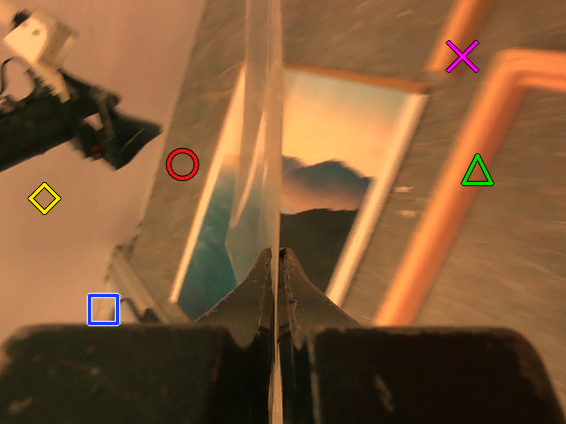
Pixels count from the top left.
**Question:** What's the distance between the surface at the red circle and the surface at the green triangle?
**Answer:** A string stretched from the surface at the red circle to the surface at the green triangle would measure 479 mm.

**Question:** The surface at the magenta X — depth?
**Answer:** Looking through the camera, the surface at the magenta X is about 329 mm away.

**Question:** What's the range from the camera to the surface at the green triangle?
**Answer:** Looking through the camera, the surface at the green triangle is about 315 mm away.

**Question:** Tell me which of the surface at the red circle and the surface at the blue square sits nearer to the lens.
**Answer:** Of the surface at the red circle and the surface at the blue square, the camera is closer to the surface at the red circle.

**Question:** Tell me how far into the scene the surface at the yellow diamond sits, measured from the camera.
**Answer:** From the viewpoint of this photo, the surface at the yellow diamond is 709 mm away.

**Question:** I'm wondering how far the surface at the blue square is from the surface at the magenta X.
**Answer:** From the surface at the magenta X to the surface at the blue square it is 822 mm.

